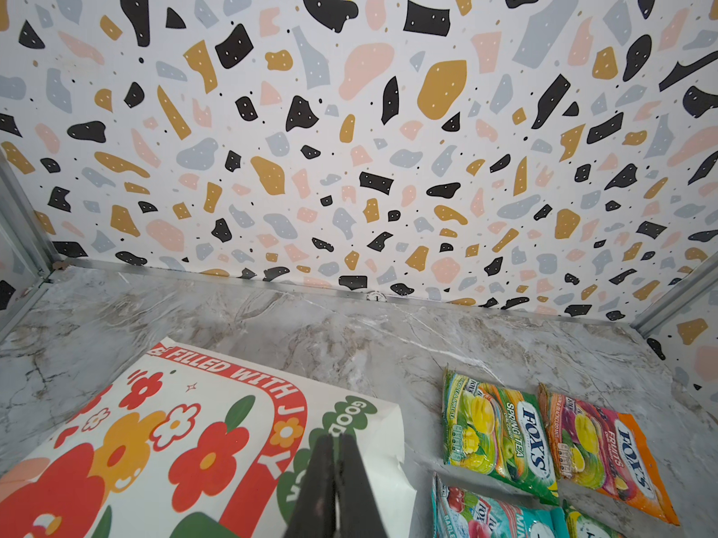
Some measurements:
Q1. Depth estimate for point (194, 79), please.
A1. I'd say 35.9 centimeters.

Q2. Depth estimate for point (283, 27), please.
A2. I'd say 34.2 centimeters.

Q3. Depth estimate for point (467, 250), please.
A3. I'd say 56.6 centimeters.

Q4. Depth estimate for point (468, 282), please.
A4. I'd say 61.5 centimeters.

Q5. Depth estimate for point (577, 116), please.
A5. I'd say 43.7 centimeters.

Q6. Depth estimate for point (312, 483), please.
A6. I'd say 7.1 centimeters.

